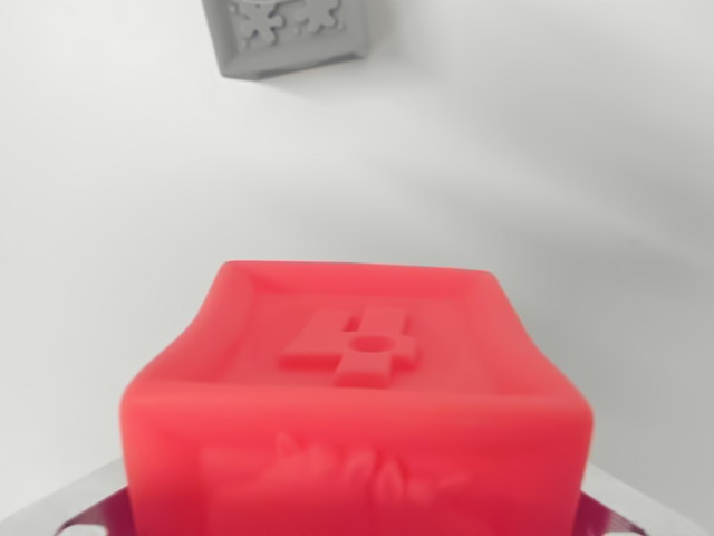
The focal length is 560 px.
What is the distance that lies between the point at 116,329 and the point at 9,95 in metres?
0.12

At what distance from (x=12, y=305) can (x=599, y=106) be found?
29.6 cm

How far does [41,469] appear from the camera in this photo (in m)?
0.31

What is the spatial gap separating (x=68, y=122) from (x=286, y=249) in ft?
0.37

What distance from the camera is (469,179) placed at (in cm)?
26.4

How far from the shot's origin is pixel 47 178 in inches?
10.46

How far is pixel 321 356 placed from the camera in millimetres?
82

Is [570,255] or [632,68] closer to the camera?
[632,68]

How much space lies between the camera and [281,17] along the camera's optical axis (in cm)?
19.8

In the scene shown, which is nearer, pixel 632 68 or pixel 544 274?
pixel 632 68

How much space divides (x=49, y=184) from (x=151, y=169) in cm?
4.9

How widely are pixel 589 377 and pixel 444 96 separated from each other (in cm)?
16.0

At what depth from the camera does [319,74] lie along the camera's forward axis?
25.2 cm

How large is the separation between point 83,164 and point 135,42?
0.06 metres

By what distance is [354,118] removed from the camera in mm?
257

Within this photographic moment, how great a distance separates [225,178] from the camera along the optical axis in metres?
0.27

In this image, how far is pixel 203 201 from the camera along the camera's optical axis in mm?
268

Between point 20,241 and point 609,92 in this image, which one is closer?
point 609,92

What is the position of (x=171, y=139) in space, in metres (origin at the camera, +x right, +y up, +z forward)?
(-0.089, 0.060, 0.260)

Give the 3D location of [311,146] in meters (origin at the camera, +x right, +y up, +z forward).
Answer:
(-0.025, 0.057, 0.261)

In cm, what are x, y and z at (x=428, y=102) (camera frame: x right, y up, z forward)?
(2.8, 7.5, 25.5)
